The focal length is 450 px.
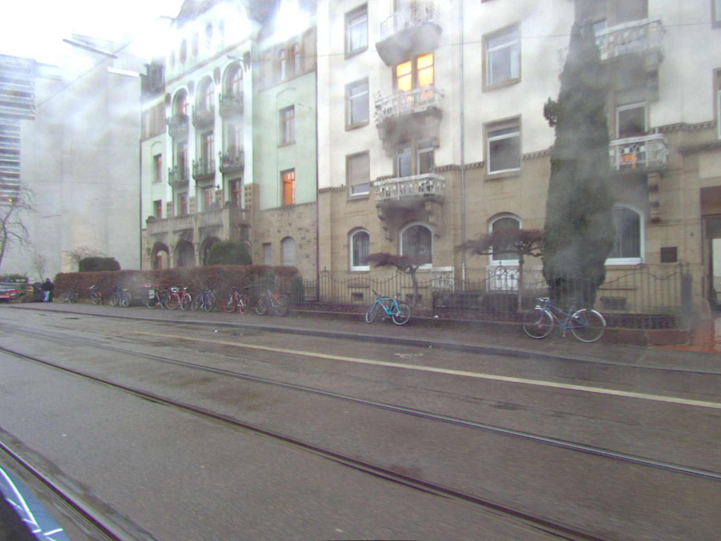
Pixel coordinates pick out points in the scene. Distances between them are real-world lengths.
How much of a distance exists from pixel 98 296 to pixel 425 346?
22.6 m

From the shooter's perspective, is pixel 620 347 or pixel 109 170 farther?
pixel 109 170

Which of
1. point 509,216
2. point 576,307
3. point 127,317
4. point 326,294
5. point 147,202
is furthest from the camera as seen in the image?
point 147,202

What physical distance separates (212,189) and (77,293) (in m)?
10.6

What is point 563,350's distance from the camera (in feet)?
30.7

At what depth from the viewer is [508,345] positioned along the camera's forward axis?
982 cm

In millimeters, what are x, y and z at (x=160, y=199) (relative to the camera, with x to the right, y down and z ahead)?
(-15161, -5194, 34580)

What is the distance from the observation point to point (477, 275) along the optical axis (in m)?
17.9

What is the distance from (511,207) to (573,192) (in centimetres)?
670

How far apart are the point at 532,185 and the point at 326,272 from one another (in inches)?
428

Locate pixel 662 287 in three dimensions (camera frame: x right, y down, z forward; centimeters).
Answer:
(929, 52, 1356)

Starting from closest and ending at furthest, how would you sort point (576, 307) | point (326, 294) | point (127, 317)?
1. point (576, 307)
2. point (127, 317)
3. point (326, 294)

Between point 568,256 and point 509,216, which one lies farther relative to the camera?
point 509,216

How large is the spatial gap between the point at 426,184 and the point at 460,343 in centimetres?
940

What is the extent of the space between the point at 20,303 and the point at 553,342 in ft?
120

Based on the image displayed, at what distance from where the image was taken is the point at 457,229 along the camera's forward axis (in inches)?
723

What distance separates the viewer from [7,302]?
33689mm

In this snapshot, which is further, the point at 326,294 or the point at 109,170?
the point at 109,170

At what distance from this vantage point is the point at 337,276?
2277 centimetres

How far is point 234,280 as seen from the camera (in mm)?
19408

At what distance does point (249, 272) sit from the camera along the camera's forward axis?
19962 mm

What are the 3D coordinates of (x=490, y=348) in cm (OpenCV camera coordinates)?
(271, 158, 928)

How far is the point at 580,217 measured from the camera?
33.9 ft
